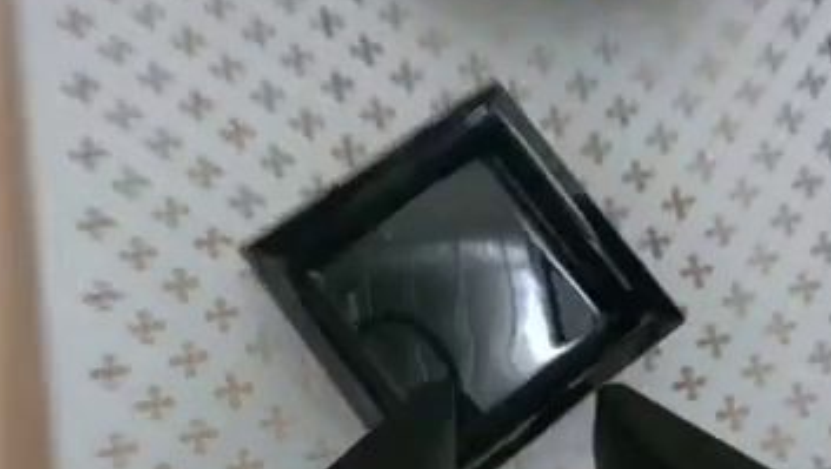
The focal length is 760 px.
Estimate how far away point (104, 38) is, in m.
0.170
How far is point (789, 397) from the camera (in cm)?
16.5
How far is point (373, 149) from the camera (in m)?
0.169
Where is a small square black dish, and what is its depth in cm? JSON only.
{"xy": [455, 269], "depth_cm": 15.7}
